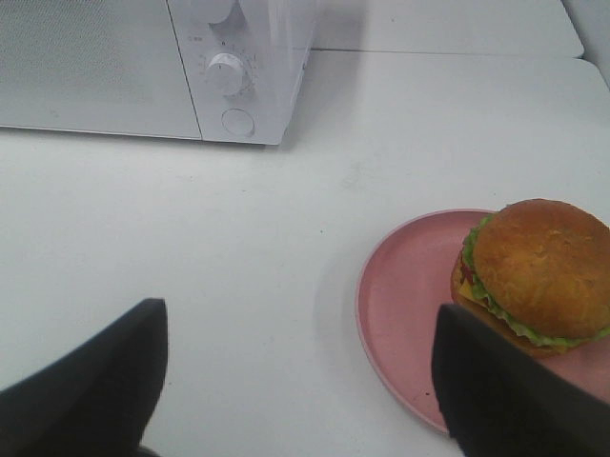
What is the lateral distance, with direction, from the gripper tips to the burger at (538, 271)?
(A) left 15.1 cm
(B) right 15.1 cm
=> B
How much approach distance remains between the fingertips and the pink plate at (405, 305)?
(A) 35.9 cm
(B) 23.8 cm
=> B
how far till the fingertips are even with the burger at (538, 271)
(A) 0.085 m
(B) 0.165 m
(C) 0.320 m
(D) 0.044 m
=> B
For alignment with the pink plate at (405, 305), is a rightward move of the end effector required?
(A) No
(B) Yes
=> B
